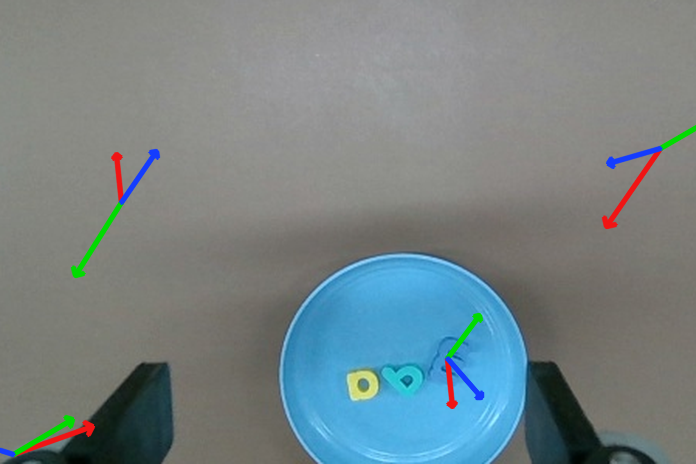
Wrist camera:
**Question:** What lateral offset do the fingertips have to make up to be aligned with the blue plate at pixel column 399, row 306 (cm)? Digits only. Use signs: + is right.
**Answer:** 2

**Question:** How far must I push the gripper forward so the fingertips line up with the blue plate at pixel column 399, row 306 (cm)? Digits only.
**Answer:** 32

